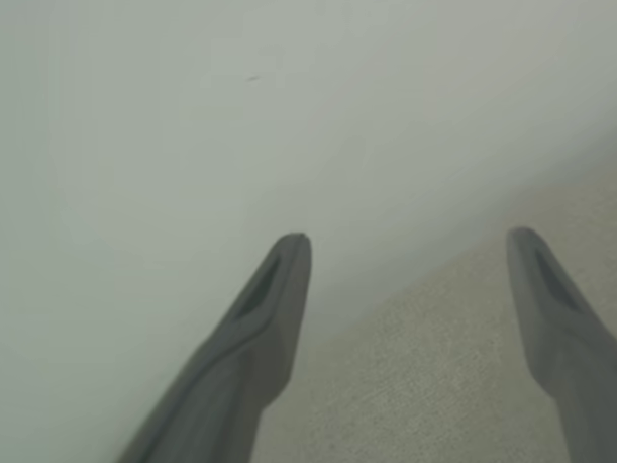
<question>Give me the depth of the surface at (39, 313). [mm]</question>
<answer>518 millimetres</answer>
<question>Calculate the distance from the surface at (274, 155) to the surface at (425, 173). [mm]</question>
<answer>149 millimetres</answer>
<question>Next: the surface at (453, 306) or the surface at (446, 168), which is closer to the camera?</question>
<answer>the surface at (453, 306)</answer>
<question>Give the depth of the surface at (425, 173) relative to the camera. [mm]</question>
<answer>491 millimetres</answer>
